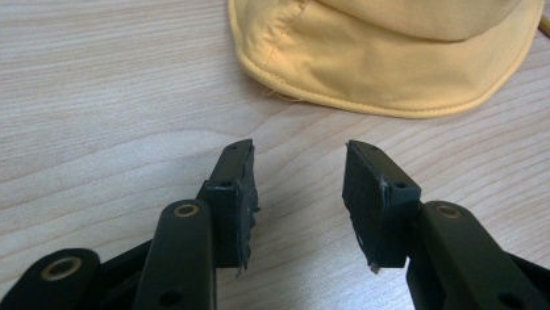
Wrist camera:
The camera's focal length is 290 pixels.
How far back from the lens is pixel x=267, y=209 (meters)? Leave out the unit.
0.124

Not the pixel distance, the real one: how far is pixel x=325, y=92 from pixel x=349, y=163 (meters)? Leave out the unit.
0.048

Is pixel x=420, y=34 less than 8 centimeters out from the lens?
no

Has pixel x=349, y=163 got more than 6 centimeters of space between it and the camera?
yes

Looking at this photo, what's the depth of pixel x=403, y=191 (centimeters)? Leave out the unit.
7.3

